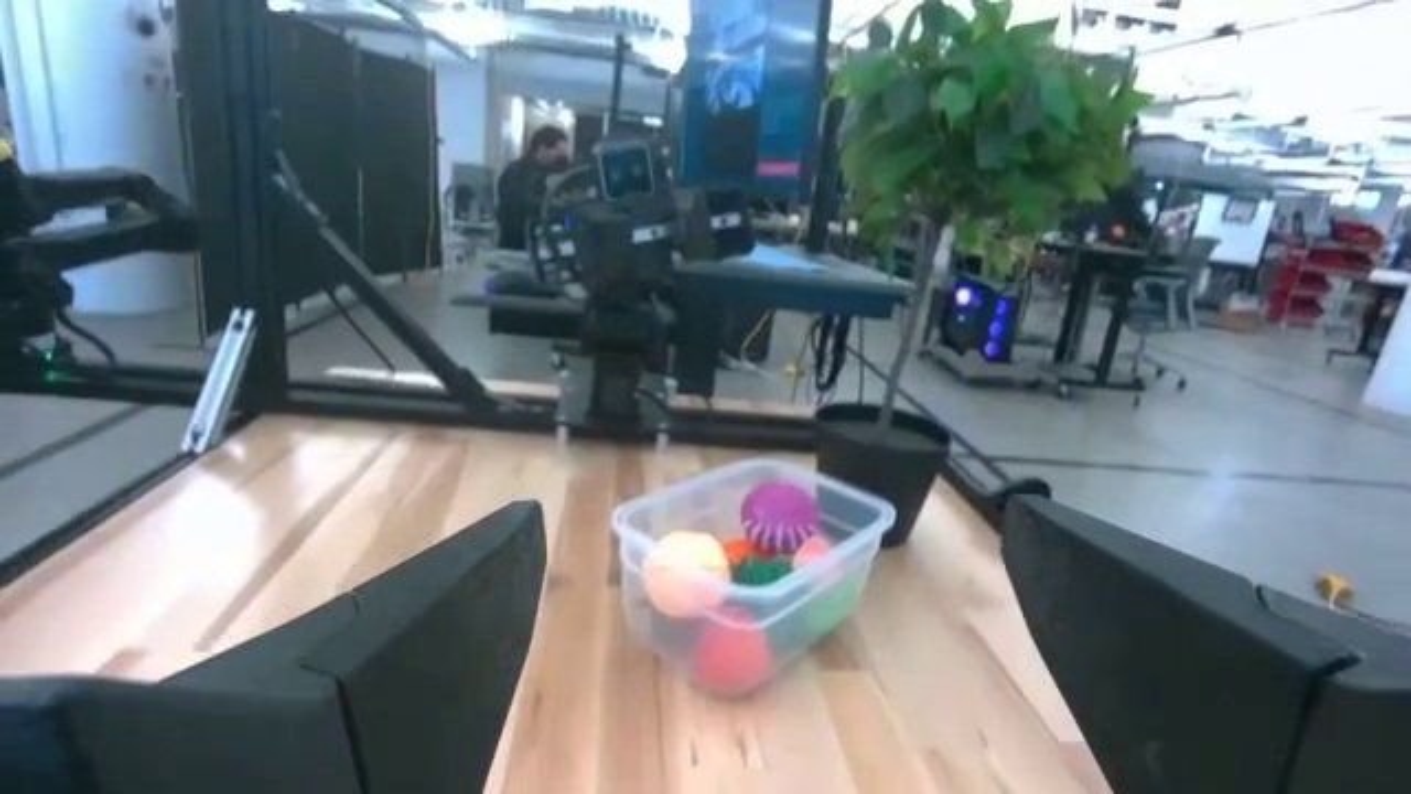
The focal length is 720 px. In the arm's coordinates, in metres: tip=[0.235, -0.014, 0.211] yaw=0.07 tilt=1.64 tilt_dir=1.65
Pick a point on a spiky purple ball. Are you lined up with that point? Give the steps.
Spiky purple ball: pixel (781, 519)
Spot straight below the gripper: below the picture
Gap right in the picture ≈ 0.066 m
Gap up in the picture ≈ 0.346 m
Picture right, in the arm's axes = (cos(yaw), sin(yaw)) = (cos(0.07), sin(0.07)) = (0.998, 0.070)
Picture up, in the arm's axes = (-sin(yaw), cos(yaw)) = (-0.070, 0.998)
Move = gap right * picture right + gap up * picture up = 0.066 * (0.998, 0.070) + 0.346 * (-0.070, 0.998) = (0.042, 0.350) m
New position = tip + move = (0.235, -0.014) + (0.042, 0.350) = (0.277, 0.336) m
Length of the move = sqrt(0.042^2 + 0.350^2) = 0.353 m
Lined up (within 0.02 m)? 0.353 >= 0.02, so no
